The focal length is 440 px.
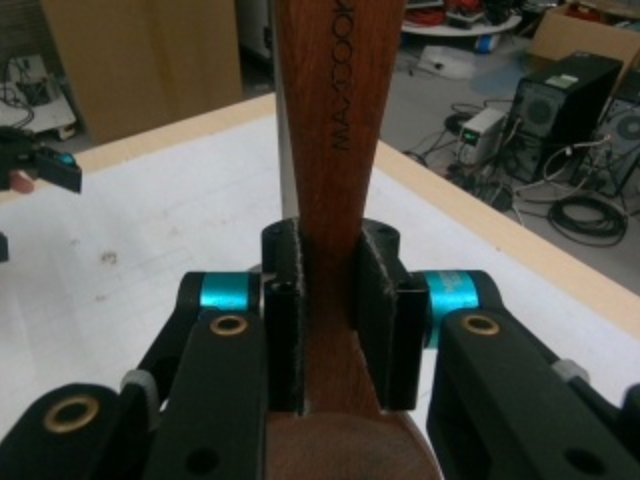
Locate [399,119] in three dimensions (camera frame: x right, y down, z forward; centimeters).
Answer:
(36.2, -56.3, 205.9)

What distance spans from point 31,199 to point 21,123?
65.19 inches

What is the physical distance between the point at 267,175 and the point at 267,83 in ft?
6.215

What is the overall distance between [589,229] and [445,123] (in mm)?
800

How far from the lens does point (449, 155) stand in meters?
1.827

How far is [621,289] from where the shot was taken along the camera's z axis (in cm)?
42.8

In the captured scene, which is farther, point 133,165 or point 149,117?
point 149,117

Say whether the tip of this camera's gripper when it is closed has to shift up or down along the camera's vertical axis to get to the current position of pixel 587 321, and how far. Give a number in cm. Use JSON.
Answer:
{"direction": "down", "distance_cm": 6.3}

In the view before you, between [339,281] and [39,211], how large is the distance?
1.722ft

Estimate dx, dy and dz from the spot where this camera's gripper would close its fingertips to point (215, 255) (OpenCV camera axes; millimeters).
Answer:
(-108, 9, 330)

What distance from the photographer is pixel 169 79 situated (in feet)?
6.051

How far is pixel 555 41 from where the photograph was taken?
7.458 ft

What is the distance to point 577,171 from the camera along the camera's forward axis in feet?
5.266

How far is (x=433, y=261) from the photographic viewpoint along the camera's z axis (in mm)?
443

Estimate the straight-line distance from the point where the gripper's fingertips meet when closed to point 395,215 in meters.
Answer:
0.392

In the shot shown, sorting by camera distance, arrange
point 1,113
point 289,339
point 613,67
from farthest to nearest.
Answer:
point 1,113 → point 613,67 → point 289,339

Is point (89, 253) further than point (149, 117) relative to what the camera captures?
No

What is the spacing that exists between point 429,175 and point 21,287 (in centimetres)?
48.6

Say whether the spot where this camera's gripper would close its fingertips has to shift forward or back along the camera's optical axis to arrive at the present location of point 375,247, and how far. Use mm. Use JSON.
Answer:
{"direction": "back", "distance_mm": 26}

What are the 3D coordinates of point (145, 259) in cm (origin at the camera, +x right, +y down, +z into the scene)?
(-18.1, 2.0, 43.5)

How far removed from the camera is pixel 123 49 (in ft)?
5.485

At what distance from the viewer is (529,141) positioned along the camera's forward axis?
5.181 ft

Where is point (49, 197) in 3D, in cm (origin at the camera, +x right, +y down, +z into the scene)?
(-33.7, -5.3, 51.1)

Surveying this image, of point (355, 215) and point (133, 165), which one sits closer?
point (355, 215)

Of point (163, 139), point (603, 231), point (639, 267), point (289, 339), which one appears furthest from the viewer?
point (603, 231)

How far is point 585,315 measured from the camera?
0.397 meters

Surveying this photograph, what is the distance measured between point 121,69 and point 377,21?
1.954 m
